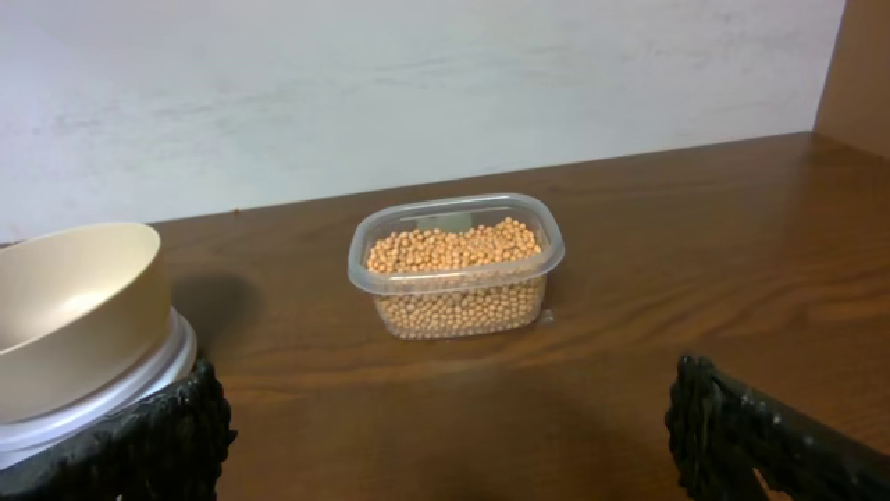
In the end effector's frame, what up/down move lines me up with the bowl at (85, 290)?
Down: 11.6 centimetres.
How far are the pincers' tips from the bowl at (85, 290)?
40.7 centimetres.
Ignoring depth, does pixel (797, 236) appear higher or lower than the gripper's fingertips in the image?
Higher.
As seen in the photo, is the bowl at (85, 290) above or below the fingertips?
Above.
